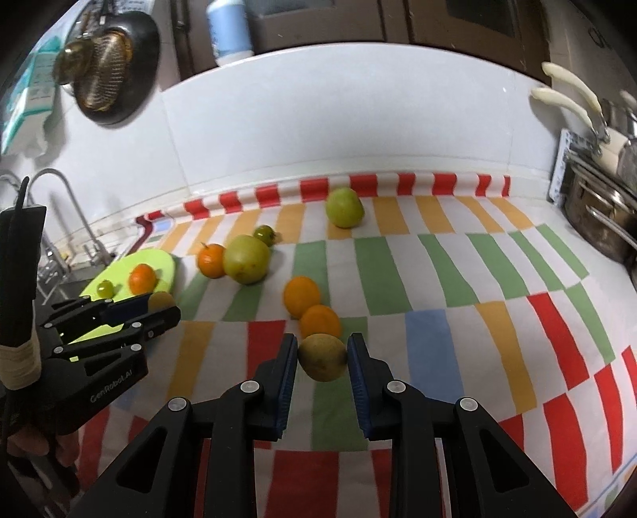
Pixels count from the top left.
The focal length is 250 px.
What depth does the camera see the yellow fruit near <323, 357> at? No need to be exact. Looks like 5 in.
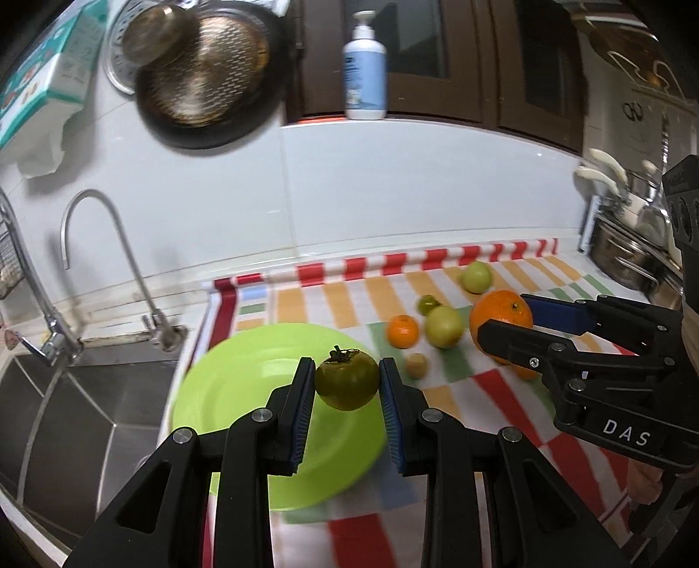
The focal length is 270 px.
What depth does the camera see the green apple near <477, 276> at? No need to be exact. Looks like 15 in.
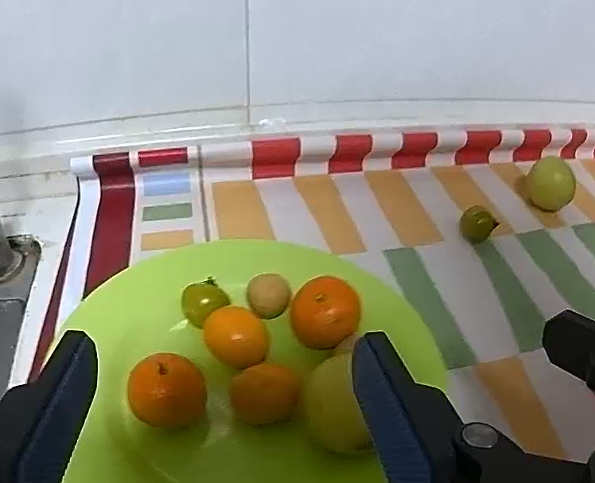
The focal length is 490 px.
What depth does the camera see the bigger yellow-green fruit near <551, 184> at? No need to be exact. Looks like 16 in.
